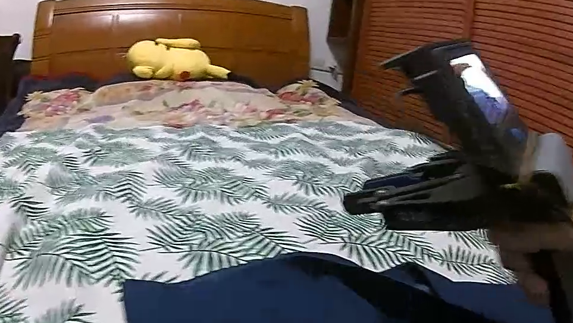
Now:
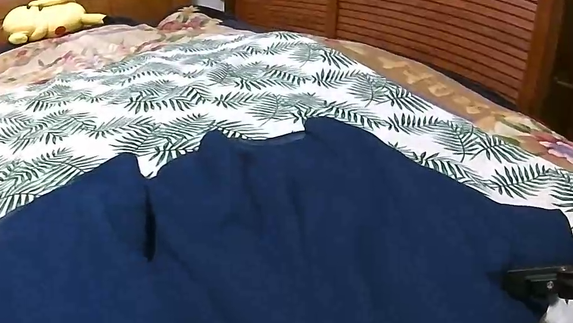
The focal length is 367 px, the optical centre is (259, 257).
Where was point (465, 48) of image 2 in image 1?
hidden
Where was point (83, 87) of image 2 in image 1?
[231, 147]
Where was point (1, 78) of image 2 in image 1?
[125, 108]
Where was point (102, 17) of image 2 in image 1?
[226, 72]
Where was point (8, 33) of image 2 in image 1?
[133, 63]
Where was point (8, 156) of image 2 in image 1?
[178, 203]
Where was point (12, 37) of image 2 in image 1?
[137, 69]
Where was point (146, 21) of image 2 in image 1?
[267, 86]
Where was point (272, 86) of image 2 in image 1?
hidden
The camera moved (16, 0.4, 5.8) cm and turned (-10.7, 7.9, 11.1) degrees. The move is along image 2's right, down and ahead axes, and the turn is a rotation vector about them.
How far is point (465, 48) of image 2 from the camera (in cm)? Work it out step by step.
Same point in image 1: hidden, so can't triangulate
Depth by eye ≈ 68.2 cm
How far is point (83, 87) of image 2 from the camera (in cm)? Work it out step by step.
Same point in image 1: (231, 147)
Lens distortion: too large to triangulate
Depth by eye ≈ 68.3 cm
